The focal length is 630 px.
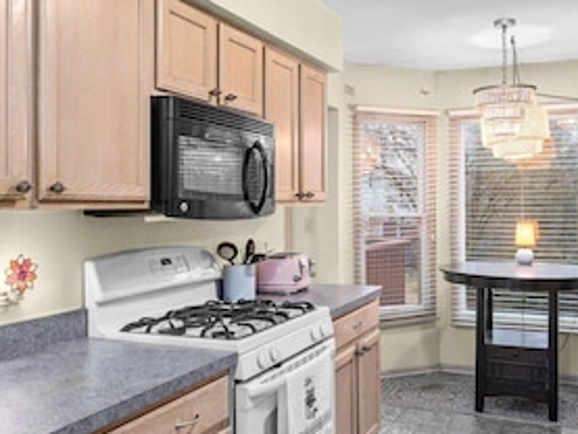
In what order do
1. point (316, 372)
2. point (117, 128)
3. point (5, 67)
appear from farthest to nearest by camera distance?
point (316, 372) > point (117, 128) > point (5, 67)

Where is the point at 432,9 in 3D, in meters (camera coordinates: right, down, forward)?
(0.82, -1.18, 3.47)

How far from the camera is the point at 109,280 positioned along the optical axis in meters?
2.39

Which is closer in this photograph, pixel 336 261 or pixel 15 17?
pixel 15 17

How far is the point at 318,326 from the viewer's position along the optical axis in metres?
2.57

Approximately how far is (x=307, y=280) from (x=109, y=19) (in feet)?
5.87

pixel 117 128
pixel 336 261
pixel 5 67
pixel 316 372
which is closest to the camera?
pixel 5 67

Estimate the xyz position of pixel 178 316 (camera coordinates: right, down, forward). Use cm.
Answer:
(-42, 38, 251)

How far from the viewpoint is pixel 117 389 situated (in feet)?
5.43

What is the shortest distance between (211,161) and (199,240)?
2.46ft

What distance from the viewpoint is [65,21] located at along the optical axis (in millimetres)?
1858

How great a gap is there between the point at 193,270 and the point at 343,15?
5.92 ft

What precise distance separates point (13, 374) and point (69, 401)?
1.21 ft

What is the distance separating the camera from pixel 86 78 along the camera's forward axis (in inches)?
76.1

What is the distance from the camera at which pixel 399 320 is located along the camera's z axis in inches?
193

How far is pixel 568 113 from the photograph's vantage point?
4618 mm

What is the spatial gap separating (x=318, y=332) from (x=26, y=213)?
3.81 ft

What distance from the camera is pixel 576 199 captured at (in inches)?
182

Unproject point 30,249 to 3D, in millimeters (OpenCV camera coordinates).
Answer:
(-834, 102, 2145)

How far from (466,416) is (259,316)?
2174mm

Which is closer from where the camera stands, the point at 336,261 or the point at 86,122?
the point at 86,122

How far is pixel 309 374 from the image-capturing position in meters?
2.41

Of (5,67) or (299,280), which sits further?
(299,280)
